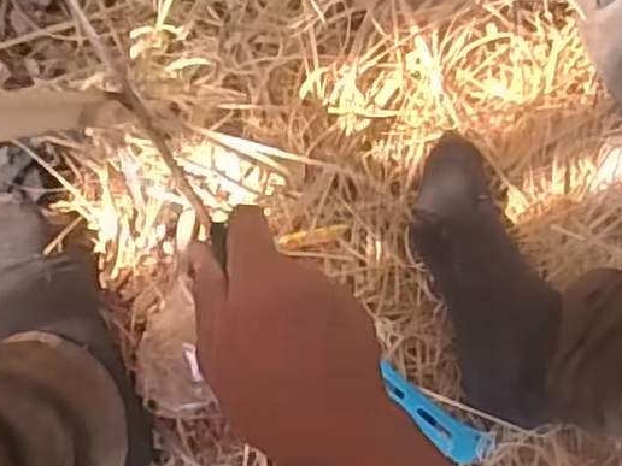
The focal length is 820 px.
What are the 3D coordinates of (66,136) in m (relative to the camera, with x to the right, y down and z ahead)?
(-0.189, -0.075, 0.674)

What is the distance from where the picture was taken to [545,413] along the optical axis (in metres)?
0.583

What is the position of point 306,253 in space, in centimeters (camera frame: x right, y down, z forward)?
(-0.2, 1.7, 67.7)

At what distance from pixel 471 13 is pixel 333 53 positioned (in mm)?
115

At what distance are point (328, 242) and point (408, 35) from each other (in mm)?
178

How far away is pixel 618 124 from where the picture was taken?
2.242 feet

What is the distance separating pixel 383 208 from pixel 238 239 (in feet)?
0.897

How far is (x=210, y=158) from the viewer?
68.9cm

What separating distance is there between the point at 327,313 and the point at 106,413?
271 mm

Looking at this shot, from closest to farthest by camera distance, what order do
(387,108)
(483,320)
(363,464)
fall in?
(363,464)
(483,320)
(387,108)

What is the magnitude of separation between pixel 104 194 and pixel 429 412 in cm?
31.3

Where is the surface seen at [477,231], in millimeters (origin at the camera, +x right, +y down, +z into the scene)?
(124, -1, 601)

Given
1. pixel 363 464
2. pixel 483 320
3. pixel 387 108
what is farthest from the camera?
pixel 387 108

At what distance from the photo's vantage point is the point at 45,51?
707 millimetres

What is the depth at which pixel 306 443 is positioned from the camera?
37.6cm

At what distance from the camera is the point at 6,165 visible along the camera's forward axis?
0.689 meters

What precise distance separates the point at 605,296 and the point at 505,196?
191 millimetres

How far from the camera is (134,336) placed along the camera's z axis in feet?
2.251

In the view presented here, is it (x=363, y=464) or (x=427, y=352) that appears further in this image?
(x=427, y=352)

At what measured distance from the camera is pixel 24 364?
0.562 meters

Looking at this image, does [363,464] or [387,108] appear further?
[387,108]

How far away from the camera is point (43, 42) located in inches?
27.83

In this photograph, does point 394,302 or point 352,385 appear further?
point 394,302
